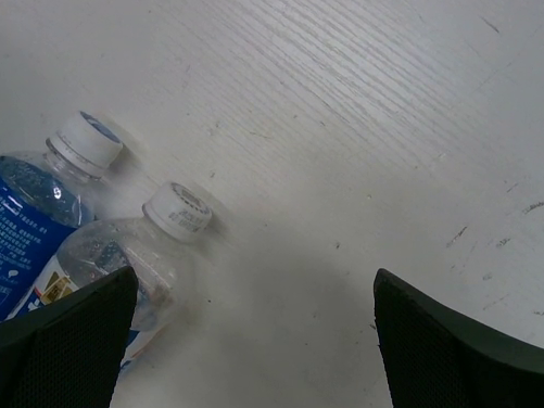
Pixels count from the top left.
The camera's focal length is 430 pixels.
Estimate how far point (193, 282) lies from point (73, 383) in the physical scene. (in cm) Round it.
It comes to 15 centimetres.

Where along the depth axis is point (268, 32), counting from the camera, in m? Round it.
Point (268, 32) sits about 0.24 metres away.

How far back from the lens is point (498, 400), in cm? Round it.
Its depth is about 6 centimetres.

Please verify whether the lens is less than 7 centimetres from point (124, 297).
nope

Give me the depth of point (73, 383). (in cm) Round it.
Roughly 10 centimetres.

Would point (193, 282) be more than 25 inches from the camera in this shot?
nope

